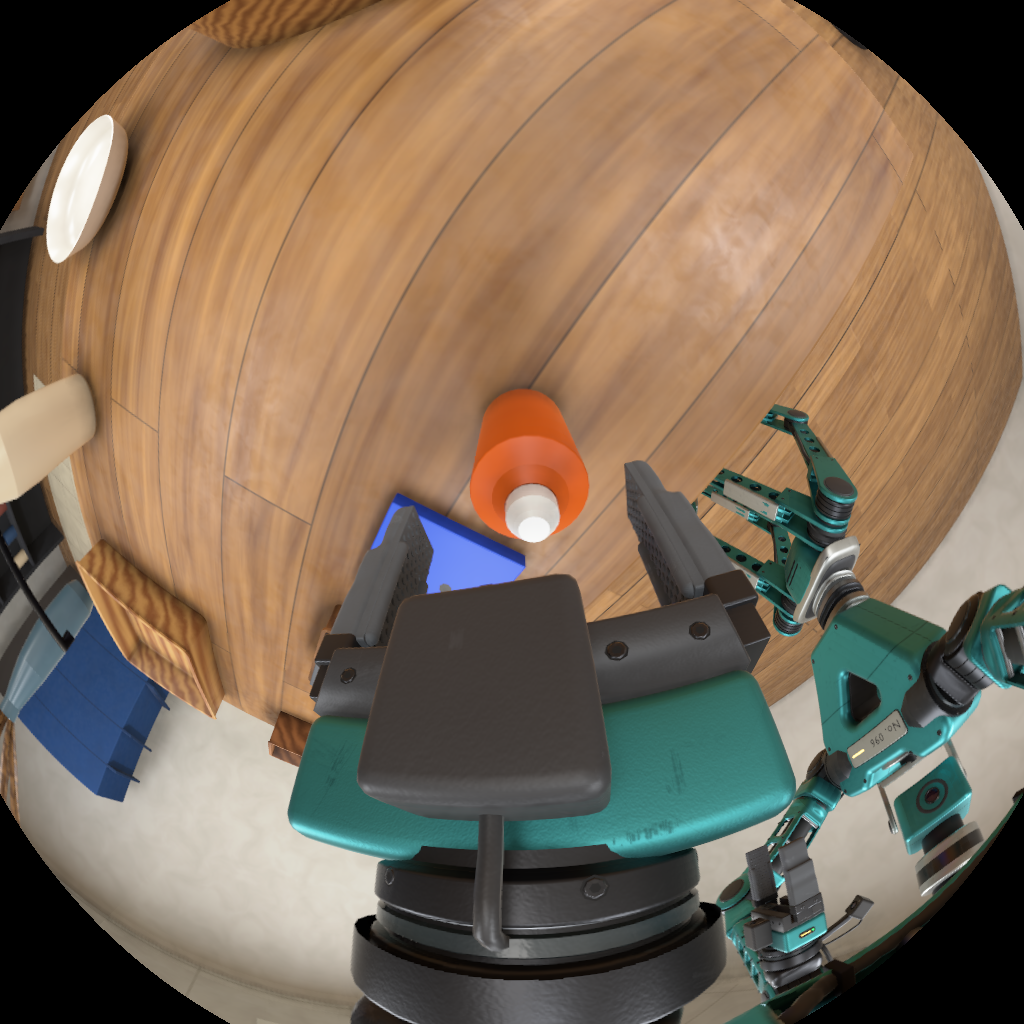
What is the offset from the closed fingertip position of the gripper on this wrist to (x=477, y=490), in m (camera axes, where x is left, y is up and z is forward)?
(0.024, 0.011, 0.040)

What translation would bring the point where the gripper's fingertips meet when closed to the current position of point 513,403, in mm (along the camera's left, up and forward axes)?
(4, 76, 83)

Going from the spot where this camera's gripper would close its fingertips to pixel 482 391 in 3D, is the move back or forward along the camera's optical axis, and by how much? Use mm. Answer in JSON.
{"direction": "forward", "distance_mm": 123}

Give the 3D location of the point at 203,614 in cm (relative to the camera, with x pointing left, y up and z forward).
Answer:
(58.3, -19.4, 46.5)

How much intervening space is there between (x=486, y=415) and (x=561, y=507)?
0.363 feet

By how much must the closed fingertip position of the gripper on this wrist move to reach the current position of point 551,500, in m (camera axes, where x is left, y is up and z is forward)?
(-0.015, 0.005, 0.016)

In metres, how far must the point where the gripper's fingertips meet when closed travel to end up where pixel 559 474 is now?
0.04

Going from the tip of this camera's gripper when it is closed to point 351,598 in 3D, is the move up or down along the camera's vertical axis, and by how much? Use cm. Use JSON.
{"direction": "down", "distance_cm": 3.1}

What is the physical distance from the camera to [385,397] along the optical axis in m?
0.28

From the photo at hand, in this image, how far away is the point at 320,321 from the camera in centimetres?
23.9

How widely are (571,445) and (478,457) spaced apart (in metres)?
0.05

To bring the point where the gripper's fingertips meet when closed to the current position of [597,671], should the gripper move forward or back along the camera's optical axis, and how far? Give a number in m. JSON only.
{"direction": "back", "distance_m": 0.097}

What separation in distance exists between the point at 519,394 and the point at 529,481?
0.352 ft

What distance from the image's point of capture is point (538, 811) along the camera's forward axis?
32 millimetres

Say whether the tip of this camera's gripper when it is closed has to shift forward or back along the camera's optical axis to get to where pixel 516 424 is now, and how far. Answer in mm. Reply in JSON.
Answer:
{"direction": "forward", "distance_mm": 43}

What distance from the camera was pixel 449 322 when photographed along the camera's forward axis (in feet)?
0.81

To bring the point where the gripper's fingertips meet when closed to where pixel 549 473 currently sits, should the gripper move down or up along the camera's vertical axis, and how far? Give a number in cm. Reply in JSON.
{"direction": "up", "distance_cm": 1.9}

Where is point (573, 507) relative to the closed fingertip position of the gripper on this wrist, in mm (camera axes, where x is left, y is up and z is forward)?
(-31, 2, 45)

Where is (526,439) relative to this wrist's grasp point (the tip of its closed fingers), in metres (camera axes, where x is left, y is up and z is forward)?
(-0.003, 0.037, 0.026)

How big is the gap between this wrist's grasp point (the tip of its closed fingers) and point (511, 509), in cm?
1.7
